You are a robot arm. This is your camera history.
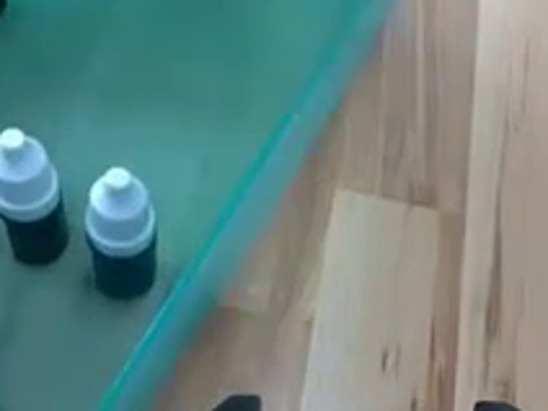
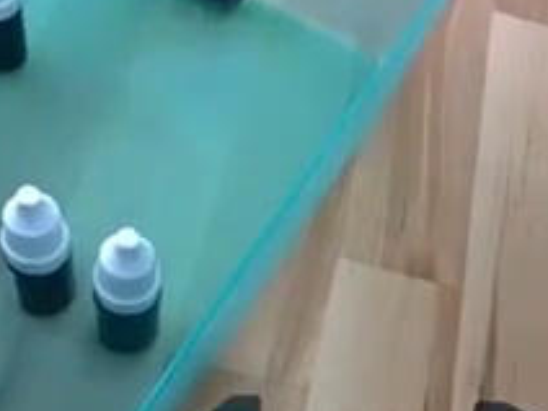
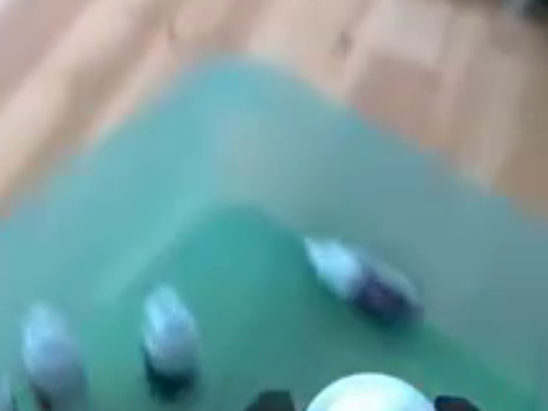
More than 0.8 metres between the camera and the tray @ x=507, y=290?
Nope

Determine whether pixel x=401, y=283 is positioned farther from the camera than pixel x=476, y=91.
Nope

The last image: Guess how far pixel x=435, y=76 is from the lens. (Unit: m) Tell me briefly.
Estimated at 0.438 metres.

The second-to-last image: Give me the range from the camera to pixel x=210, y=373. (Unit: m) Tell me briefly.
The camera is 0.249 metres from pixel x=210, y=373.

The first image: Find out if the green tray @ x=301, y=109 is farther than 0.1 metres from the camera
Yep

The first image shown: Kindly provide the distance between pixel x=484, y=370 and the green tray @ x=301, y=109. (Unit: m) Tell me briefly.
Straight line: 0.106 metres.

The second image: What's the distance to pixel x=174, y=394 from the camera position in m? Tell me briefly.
It's 0.244 metres away.

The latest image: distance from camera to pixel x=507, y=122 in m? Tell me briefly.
Approximately 0.419 metres.

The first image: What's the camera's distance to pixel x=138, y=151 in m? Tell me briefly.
Estimated at 0.276 metres.

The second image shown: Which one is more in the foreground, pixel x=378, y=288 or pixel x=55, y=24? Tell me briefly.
Pixel x=378, y=288, I think.

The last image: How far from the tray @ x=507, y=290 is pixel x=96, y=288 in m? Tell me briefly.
I'd say 0.168 metres.

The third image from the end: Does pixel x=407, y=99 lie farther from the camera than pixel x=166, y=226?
Yep

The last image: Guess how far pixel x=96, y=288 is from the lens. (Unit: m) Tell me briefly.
About 0.331 metres.

